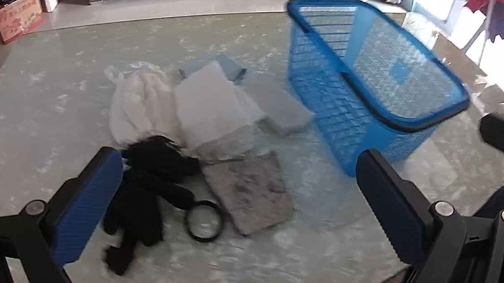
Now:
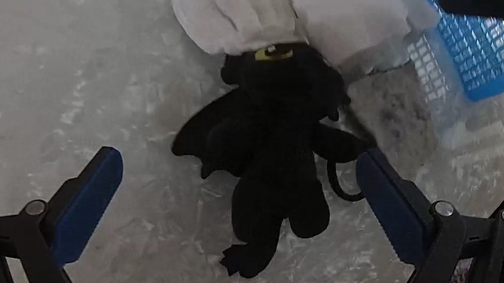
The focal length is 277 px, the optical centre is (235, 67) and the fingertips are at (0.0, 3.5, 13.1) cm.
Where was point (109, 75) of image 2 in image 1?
[68, 152]
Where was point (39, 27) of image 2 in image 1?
[35, 120]
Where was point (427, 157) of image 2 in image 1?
[281, 220]
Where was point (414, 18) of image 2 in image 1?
[280, 119]
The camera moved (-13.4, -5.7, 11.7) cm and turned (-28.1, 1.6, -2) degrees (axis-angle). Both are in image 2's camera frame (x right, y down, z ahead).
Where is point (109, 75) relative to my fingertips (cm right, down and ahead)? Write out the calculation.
Same point in image 1: (68, 152)
Lens distortion: too large to triangulate
Depth ≈ 19.5 cm
Right of the camera ≈ -9.6 cm
Down from the camera ≈ 0.6 cm
From the fingertips = (right, down, depth) - fingertips = (-9.6, 0.6, 19.5) - (0.0, 3.5, 13.1) = (-9.6, -2.9, 6.4) cm
Between the fingers? no
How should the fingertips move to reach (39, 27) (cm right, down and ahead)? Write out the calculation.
Same point in image 1: (35, 120)
Lens distortion: too large to triangulate
Depth ≈ 20.3 cm
Right of the camera ≈ -17.8 cm
Down from the camera ≈ -3.7 cm
From the fingertips = (right, down, depth) - fingertips = (-17.8, -3.7, 20.3) - (0.0, 3.5, 13.1) = (-17.8, -7.2, 7.2) cm
Between the fingers? no
